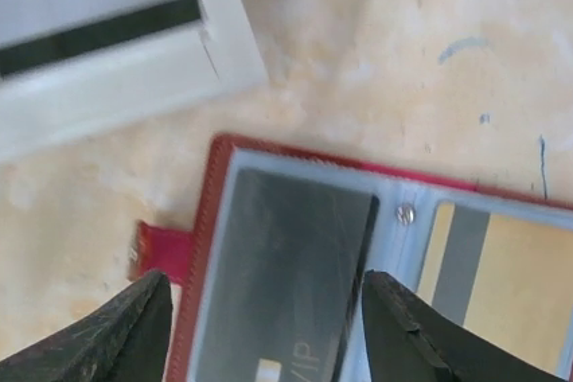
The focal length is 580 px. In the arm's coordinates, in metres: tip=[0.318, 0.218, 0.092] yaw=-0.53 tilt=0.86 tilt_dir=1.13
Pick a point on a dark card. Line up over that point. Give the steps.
Dark card: at (289, 260)
Where the gripper would land: (289, 252)
Gap right in the image ≈ 0.001 m
Gap up in the image ≈ -0.003 m
Image right, in the arm's axes = (cos(yaw), sin(yaw)) = (cos(-0.53), sin(-0.53)) = (0.863, -0.506)
Image up, in the arm's axes = (-sin(yaw), cos(yaw)) = (0.506, 0.863)
Move = gap right · image right + gap up · image up = 0.001 · (0.863, -0.506) + (-0.003) · (0.506, 0.863) = (-0.001, -0.003) m
Goal = tip + move = (0.318, 0.218) + (-0.001, -0.003) = (0.317, 0.215) m
Length of the move = √((-0.001)² + (-0.003)²) = 0.003 m
Lined up to begin with (within 0.02 m)? 0.003 < 0.02, so yes
